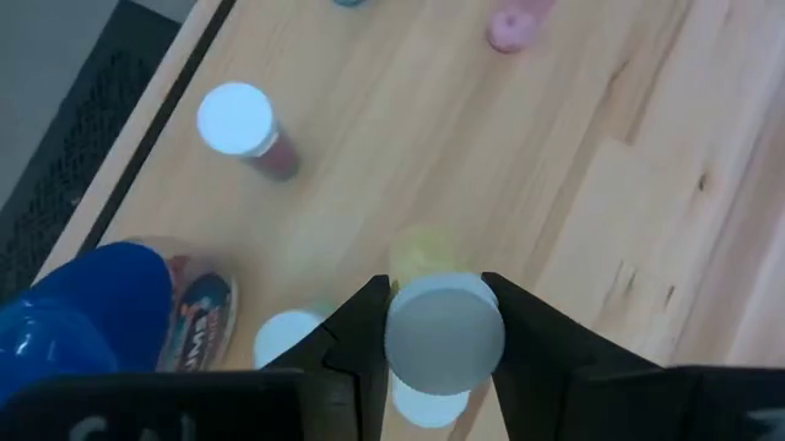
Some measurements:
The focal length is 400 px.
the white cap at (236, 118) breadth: 2.6 centimetres.
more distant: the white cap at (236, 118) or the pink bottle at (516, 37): The pink bottle.
